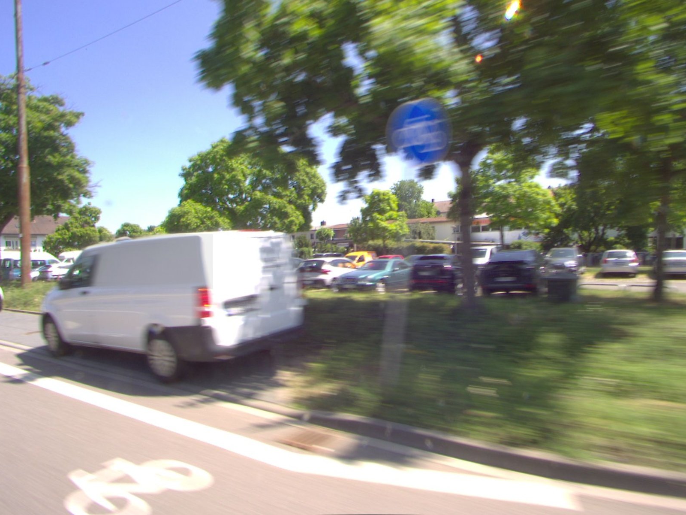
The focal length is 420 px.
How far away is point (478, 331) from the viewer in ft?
18.5

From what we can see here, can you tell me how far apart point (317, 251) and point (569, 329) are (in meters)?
58.5

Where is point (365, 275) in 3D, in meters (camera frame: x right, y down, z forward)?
(0.84, 0.63, 15.14)

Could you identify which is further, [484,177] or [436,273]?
[484,177]

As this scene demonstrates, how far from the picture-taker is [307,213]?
4544 cm

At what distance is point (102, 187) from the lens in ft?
63.7

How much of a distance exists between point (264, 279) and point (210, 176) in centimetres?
3954

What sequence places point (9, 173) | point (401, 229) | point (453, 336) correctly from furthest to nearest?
point (401, 229), point (9, 173), point (453, 336)

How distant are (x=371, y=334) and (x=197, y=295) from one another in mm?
2564

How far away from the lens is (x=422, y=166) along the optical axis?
4109 millimetres

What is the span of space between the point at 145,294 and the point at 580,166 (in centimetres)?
1172

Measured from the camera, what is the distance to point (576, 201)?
4060 centimetres

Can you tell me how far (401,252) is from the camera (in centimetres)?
4022

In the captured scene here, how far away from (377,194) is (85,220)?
50.5 m

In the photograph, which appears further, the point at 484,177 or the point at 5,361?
the point at 484,177

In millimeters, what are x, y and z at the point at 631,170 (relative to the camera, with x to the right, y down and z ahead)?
(7459, -2168, 10493)

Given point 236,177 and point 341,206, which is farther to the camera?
point 236,177

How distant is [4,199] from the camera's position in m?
17.4

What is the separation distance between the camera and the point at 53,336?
7423 millimetres

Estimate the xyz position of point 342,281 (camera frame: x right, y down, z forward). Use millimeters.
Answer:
(-7, 852, 15689)

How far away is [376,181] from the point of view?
9648 mm

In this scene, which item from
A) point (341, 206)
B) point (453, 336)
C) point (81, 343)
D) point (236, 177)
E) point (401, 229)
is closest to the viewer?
point (453, 336)

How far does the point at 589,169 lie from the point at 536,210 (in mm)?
16249
